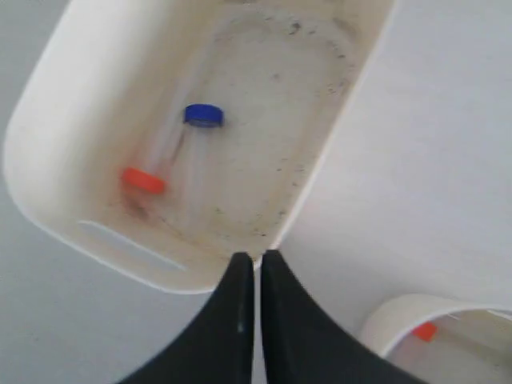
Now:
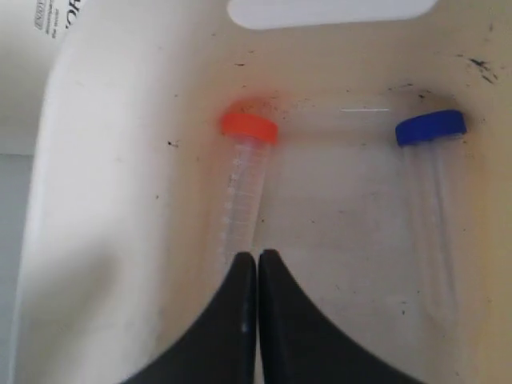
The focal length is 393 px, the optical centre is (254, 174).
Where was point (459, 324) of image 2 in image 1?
out of view
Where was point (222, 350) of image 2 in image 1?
on the gripper
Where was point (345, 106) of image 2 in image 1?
[496, 330]
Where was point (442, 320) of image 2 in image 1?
out of view
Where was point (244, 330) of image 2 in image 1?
on the gripper
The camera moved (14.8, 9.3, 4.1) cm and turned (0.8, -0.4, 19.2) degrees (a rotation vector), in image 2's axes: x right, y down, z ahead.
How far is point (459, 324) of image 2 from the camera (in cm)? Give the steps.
In image 1: out of view, so can't triangulate
Estimated depth ≈ 21.2 cm
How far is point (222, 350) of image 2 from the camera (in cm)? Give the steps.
In image 1: it moves with the camera, so can't triangulate
Estimated depth ≈ 6.9 cm
